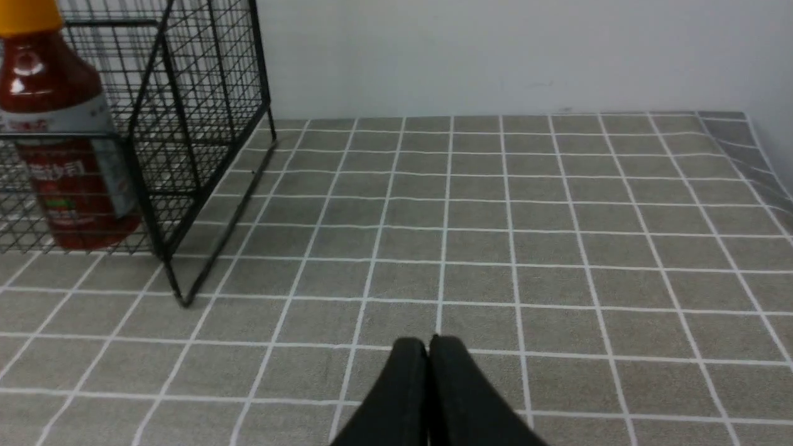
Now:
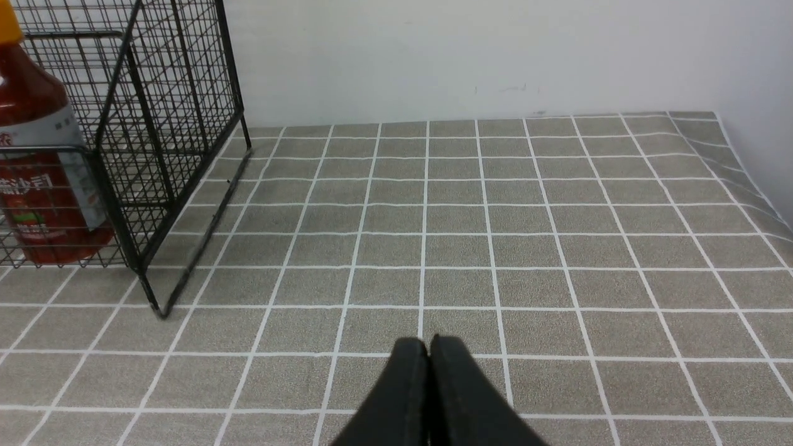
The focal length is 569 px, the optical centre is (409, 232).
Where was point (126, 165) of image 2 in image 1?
[156, 154]
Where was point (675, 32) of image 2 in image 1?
[705, 29]
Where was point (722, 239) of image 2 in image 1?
[747, 240]
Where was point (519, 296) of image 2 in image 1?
[539, 294]
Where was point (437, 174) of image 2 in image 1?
[460, 170]
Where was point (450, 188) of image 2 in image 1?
[473, 184]
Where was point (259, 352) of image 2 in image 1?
[278, 342]
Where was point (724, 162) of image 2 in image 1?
[752, 163]
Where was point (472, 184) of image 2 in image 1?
[494, 180]
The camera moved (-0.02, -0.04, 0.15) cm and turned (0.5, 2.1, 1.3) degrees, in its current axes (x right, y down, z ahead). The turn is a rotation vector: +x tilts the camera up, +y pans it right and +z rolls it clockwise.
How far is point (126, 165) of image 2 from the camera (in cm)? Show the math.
Same point in image 1: (156, 154)
Lens distortion: small
Without the rotation = (156, 154) rotated by (-0.5, -2.1, -1.3) degrees = (129, 164)
Parallax in x = 129 - 126 = 3 px, too small to triangulate
Estimated depth ≈ 51.2 cm
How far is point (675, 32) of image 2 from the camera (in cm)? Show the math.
Same point in image 1: (705, 29)
Lens distortion: small
Without the rotation = (705, 29) rotated by (-0.5, -2.1, -1.3) degrees = (674, 32)
Parallax in x = 674 - 675 = -1 px, too small to triangulate
Estimated depth ≈ 54.0 cm
